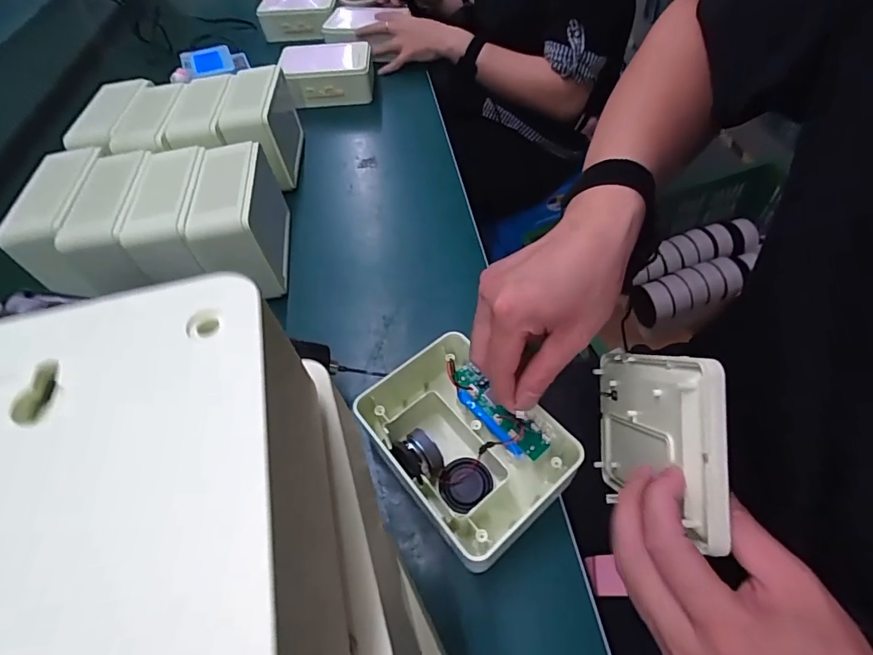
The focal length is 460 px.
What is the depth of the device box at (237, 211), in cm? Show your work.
Edges: (257, 143), (257, 286)
Real size ≈ 14.5 cm
Size in the image = 286 − 143 = 143 px
Depth = focal length × real size ÷ size in the image = 460 × 14.5 ÷ 143 = 46.6 cm
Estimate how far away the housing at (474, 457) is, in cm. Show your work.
Edges: (407, 361), (535, 520)
Real size ≈ 15.6 cm
Size in the image = √((535 − 407)² + (520 − 361)²) = 204 px
Depth = focal length × real size ÷ size in the image = 460 × 15.6 ÷ 204 = 35.2 cm
